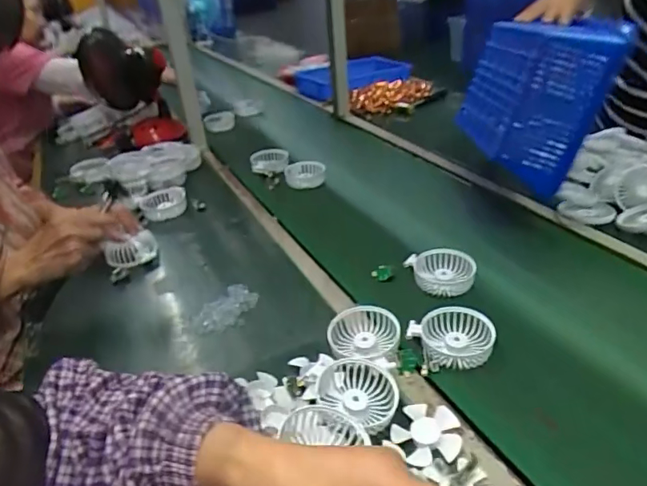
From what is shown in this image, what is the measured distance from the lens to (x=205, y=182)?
3.796ft

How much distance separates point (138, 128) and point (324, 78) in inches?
28.36

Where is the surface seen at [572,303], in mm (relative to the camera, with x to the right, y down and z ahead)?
(334, 81, 665)

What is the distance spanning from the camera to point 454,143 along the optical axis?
1.322m

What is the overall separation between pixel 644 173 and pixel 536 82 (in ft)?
0.959

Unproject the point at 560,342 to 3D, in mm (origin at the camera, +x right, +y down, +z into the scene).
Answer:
(300, 125, 627)

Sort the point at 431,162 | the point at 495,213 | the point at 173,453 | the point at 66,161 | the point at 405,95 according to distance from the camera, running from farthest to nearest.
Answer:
the point at 405,95, the point at 66,161, the point at 431,162, the point at 495,213, the point at 173,453

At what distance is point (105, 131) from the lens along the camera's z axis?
1664mm

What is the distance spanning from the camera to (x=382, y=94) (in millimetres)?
1686

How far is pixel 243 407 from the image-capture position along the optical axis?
38.8cm

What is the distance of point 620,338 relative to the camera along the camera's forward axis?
617mm

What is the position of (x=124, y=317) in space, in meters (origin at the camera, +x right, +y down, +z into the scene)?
(-0.338, 0.127, 0.843)

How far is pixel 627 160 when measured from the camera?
98.0 centimetres

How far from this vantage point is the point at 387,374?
1.885 feet

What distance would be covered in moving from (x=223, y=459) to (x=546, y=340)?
1.577 feet

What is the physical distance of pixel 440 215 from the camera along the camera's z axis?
1274 mm

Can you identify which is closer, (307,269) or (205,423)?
(205,423)

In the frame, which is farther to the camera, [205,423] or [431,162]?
[431,162]

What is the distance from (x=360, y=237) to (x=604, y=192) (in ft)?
1.524

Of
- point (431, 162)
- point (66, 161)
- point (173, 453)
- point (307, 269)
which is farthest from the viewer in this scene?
point (66, 161)

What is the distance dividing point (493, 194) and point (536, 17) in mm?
363

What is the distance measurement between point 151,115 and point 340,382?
119.0 cm

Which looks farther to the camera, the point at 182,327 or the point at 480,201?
the point at 480,201
